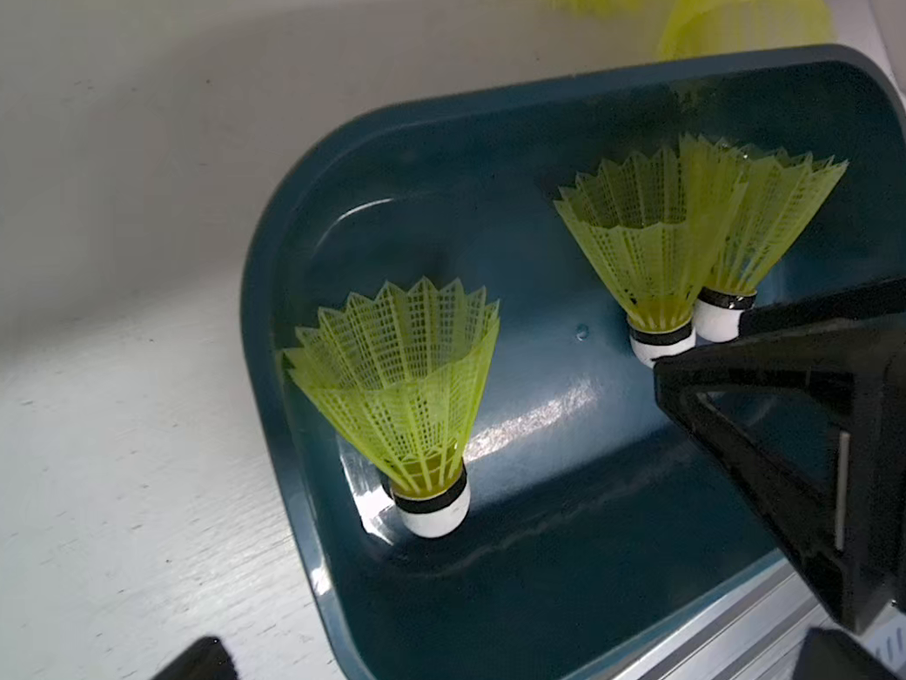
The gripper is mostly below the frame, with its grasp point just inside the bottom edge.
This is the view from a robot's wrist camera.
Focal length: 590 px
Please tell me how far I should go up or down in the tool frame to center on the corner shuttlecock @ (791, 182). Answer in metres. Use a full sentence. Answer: The up/down offset of the corner shuttlecock @ (791, 182) from the tool axis, in gripper coordinates, is 0.038 m up.
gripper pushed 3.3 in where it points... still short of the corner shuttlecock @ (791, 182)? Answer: Yes.
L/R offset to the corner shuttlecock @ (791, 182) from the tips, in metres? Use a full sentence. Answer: The side offset from the fingertips to the corner shuttlecock @ (791, 182) works out to 0.095 m right.
